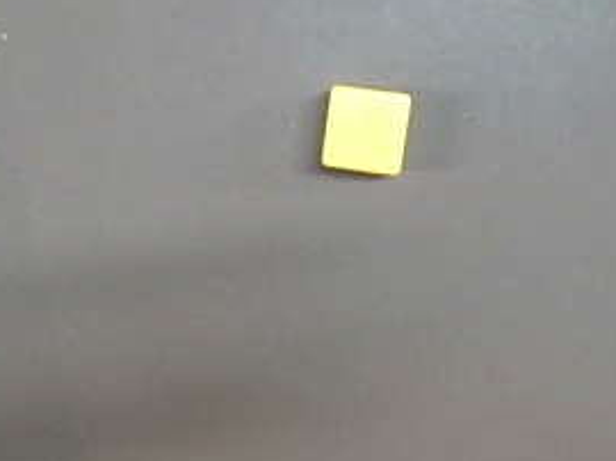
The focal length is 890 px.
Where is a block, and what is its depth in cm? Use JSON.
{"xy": [368, 133], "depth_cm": 56.3}
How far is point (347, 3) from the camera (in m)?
0.577
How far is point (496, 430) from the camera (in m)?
0.640
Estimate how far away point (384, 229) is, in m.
0.610
